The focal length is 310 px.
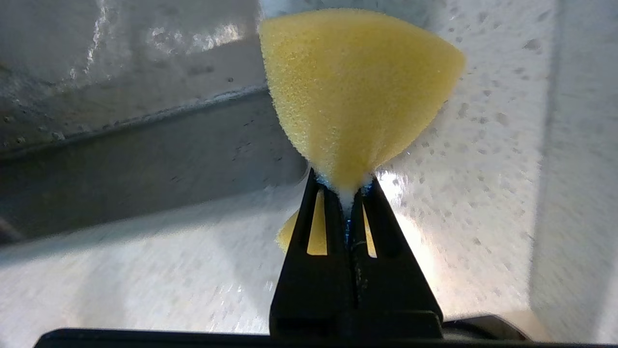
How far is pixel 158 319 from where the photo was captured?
19.7cm

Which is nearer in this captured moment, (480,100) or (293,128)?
(293,128)

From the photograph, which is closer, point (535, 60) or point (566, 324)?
point (535, 60)

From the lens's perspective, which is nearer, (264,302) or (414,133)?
(414,133)

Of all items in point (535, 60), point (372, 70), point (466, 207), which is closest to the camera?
point (372, 70)

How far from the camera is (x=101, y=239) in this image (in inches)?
6.86

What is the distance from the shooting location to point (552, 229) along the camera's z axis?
15.2 centimetres

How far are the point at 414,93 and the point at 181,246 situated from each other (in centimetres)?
14.2

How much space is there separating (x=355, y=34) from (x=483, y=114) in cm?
8.0

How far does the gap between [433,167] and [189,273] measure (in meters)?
0.145

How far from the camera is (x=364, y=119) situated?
0.330ft

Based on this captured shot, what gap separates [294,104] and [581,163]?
0.119 m

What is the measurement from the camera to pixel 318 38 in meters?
0.093

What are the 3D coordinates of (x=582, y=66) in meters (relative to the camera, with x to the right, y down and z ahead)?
(0.100, -0.039, 0.113)

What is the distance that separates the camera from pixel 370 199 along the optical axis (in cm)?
10.7

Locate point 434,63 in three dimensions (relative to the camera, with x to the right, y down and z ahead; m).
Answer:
(0.040, -0.036, 0.101)

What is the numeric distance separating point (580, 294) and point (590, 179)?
6.3 centimetres

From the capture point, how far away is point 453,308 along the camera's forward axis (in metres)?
0.193

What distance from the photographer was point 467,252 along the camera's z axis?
0.568 ft

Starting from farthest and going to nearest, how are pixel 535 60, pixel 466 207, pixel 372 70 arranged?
pixel 466 207, pixel 535 60, pixel 372 70

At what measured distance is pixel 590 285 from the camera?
0.463 ft

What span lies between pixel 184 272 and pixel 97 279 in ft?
0.175

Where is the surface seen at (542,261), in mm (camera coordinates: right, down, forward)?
(124, 47, 165)
